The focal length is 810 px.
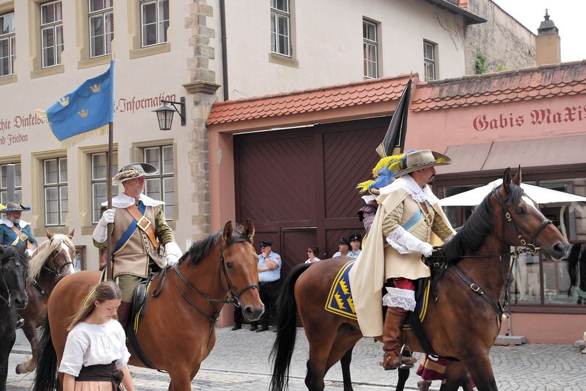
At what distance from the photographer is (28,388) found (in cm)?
1020

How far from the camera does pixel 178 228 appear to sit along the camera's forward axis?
17.2 meters

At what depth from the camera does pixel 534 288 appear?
13.0m

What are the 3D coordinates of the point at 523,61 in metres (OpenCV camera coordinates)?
(8.40, -4.87, 29.81)

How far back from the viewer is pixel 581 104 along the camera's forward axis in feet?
41.1

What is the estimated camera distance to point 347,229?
623 inches

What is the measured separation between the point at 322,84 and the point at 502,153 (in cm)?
784

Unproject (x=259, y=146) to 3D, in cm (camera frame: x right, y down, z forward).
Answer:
(-70, -103, 1697)

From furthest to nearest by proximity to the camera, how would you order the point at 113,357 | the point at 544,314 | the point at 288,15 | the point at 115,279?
the point at 288,15 > the point at 544,314 > the point at 115,279 > the point at 113,357

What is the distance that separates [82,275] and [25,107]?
1385 centimetres

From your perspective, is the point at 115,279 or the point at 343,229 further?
the point at 343,229

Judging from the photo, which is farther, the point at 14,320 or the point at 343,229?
the point at 343,229

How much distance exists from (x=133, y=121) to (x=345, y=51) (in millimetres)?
5971

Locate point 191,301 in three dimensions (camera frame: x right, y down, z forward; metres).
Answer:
(-0.82, 0.86, 6.56)

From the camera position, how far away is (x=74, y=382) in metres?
4.98

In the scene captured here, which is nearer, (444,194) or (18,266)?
(18,266)

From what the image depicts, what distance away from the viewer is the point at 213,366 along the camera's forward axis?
11978mm

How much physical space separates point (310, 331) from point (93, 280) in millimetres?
2123

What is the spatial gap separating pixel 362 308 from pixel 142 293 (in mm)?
1905

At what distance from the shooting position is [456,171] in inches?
522

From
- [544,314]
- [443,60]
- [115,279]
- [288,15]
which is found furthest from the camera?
[443,60]

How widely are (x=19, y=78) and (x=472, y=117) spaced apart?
12.1 metres

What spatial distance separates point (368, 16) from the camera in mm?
21667
